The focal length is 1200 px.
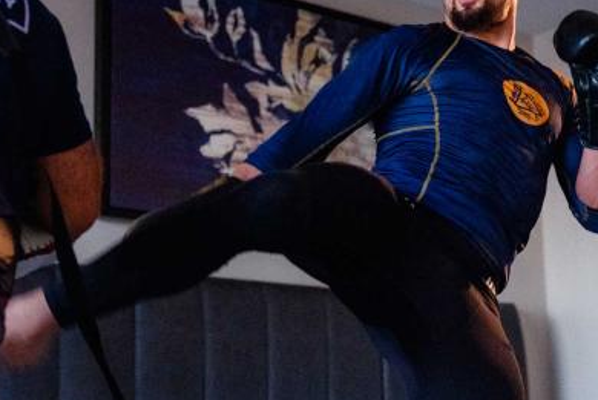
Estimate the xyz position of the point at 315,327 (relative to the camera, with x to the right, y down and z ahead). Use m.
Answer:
(0.05, 0.41, 3.90)

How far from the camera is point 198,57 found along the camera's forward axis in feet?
13.0

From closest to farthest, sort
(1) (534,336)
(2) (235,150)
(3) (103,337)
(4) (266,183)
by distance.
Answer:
(4) (266,183), (3) (103,337), (2) (235,150), (1) (534,336)

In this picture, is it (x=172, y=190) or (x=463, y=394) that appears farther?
(x=172, y=190)

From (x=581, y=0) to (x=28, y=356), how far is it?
351cm

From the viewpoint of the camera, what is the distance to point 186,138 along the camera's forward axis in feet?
12.8

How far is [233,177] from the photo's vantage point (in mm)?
2035

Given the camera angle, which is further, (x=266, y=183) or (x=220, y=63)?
(x=220, y=63)

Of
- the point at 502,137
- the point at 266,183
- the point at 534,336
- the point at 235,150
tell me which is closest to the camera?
the point at 266,183

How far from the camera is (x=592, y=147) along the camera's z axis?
222 centimetres

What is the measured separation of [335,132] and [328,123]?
0.07 ft

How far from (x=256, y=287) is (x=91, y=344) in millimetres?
2296

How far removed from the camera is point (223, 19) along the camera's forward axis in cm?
405

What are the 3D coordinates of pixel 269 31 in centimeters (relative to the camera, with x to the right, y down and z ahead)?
(-10, -59, 417)

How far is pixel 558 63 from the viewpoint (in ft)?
16.1

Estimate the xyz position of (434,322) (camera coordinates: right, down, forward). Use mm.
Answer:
(222, 201, 1953)

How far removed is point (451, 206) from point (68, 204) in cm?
80

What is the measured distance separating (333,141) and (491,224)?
0.33 meters

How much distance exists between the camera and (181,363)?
353 centimetres

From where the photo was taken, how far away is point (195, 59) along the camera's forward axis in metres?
3.96

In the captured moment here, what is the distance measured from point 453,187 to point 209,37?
207cm

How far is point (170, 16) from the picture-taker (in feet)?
12.9

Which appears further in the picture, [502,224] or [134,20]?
[134,20]
